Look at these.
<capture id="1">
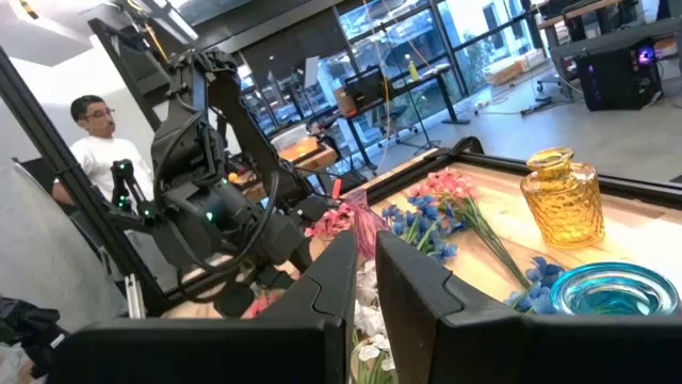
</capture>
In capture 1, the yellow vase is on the right.
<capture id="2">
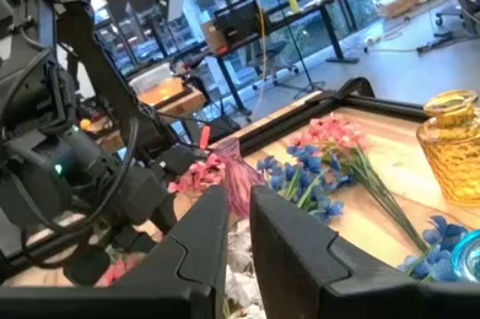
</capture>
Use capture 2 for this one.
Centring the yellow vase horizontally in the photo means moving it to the left.
